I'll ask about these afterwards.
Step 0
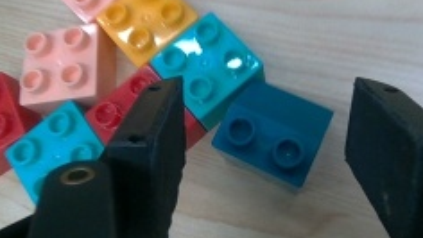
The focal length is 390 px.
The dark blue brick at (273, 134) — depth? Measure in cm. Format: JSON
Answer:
{"result_cm": 12.4}
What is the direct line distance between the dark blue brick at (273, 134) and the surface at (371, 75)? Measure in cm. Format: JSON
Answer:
{"result_cm": 5.7}
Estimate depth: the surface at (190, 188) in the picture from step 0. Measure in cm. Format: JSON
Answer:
{"result_cm": 15.4}
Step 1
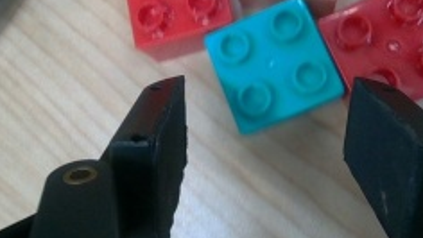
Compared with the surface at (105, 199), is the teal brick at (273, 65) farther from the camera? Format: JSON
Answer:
{"result": true}
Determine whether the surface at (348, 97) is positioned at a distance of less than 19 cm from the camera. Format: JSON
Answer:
{"result": true}
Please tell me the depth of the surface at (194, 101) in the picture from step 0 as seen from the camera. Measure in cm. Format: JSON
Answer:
{"result_cm": 14.2}
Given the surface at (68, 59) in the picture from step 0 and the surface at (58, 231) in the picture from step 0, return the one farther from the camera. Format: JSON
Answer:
{"result": "surface at (68, 59) in the picture from step 0"}
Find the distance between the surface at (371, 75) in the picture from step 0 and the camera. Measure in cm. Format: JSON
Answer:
{"result_cm": 15.2}
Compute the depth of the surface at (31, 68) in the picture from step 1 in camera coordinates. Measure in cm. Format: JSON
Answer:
{"result_cm": 15.0}
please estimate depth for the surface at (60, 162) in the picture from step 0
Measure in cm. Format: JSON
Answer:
{"result_cm": 14.5}
